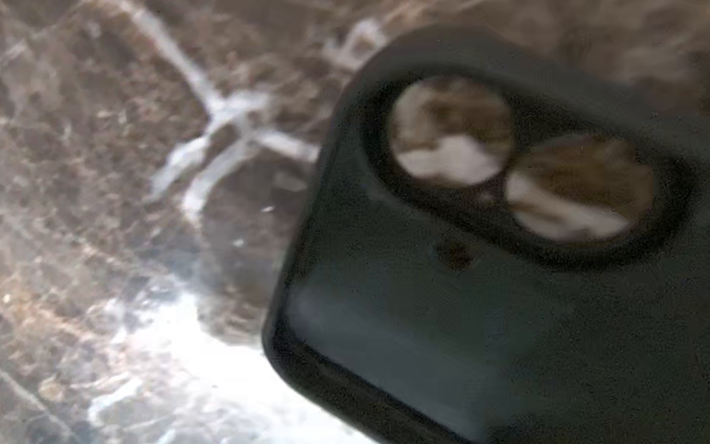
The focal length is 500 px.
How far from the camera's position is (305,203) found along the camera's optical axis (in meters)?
0.102

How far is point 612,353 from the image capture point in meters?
0.097

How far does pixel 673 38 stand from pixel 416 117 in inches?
1.48

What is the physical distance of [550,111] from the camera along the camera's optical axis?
9.1 centimetres

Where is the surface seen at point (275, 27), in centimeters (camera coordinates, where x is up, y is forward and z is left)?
(3.5, 9.5, 1.6)

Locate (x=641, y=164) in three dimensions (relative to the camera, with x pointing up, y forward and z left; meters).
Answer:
(0.008, 0.092, -0.044)

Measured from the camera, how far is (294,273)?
106 millimetres

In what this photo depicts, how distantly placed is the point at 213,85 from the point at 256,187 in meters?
0.022

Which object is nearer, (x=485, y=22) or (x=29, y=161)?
(x=485, y=22)

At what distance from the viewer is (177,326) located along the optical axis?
0.115 meters

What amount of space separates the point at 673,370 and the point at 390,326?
45 mm

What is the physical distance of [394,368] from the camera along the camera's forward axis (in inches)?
4.16

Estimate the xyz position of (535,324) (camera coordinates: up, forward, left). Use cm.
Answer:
(-1.7, 9.8, -3.1)

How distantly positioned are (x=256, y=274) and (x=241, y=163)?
0.076ft

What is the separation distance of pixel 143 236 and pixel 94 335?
3.3 centimetres

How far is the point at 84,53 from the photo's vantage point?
0.336ft

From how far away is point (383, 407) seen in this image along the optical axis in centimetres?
10.8

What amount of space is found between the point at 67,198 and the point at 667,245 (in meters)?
0.121

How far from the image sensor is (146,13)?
9.8cm
